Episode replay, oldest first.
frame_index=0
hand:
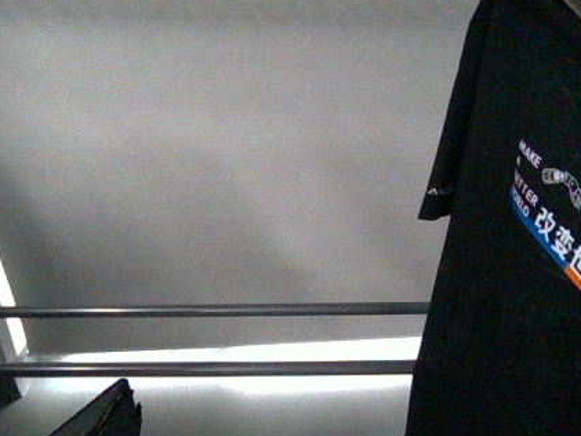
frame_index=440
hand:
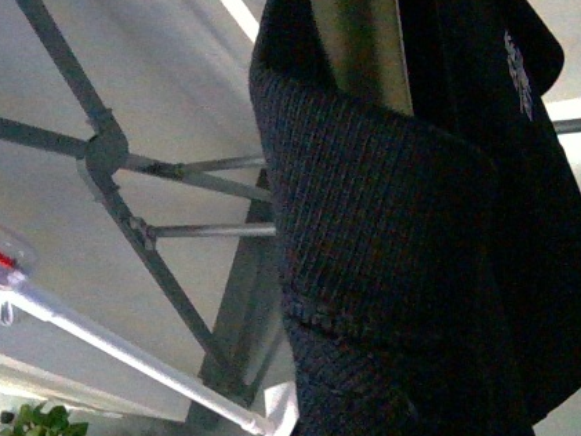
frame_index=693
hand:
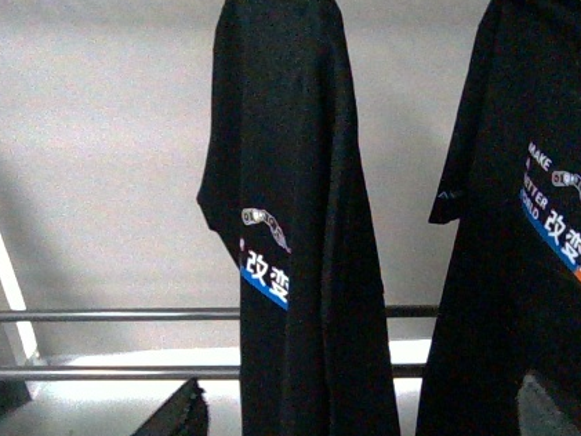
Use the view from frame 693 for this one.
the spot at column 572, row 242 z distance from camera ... 0.555 metres
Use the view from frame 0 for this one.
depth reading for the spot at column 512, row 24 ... 0.594 metres
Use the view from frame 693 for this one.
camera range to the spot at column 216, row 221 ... 0.573 metres
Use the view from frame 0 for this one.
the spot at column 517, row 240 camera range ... 0.646 metres
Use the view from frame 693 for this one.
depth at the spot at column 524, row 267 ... 0.646 metres
